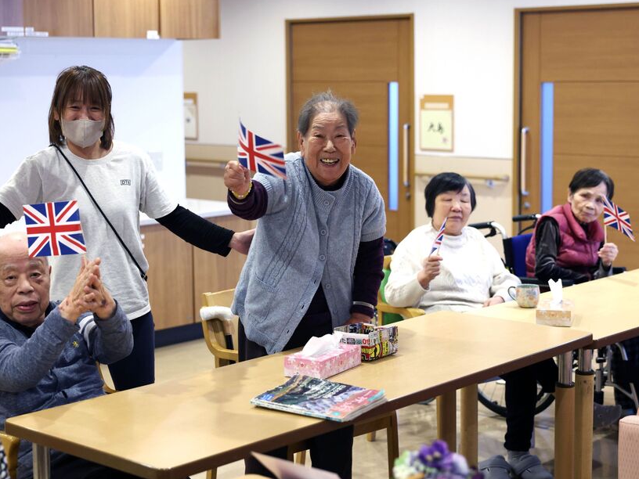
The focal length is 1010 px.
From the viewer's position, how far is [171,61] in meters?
6.47

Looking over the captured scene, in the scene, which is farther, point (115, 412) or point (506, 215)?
point (506, 215)

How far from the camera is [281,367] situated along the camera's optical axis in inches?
115

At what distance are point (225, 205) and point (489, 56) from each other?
7.62ft

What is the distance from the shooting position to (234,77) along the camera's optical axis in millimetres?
8807

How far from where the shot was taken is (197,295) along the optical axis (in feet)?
19.9

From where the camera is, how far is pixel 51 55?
231 inches

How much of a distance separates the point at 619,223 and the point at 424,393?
2.32m

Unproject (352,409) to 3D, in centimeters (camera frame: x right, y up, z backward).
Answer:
(8, -41, -246)

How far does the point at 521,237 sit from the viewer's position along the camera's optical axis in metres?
5.04

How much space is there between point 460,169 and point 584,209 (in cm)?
278

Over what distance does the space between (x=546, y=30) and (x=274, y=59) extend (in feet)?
8.02

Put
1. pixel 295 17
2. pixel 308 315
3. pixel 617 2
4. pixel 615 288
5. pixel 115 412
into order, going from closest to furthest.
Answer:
pixel 115 412 < pixel 308 315 < pixel 615 288 < pixel 617 2 < pixel 295 17

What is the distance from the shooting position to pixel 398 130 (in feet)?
26.0

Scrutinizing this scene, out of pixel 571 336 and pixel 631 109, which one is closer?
pixel 571 336

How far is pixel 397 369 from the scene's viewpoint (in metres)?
2.88

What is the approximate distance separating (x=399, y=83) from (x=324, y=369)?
537 centimetres

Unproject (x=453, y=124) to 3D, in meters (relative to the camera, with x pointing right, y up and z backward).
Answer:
(0.99, 0.86, -7.52)

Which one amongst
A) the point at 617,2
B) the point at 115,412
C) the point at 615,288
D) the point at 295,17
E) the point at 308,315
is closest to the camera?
the point at 115,412

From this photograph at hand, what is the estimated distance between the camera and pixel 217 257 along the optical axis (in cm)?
612

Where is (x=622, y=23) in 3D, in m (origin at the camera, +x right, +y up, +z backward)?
(2.00, 1.43, -6.71)

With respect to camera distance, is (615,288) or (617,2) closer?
(615,288)

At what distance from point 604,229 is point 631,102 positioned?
2194 mm
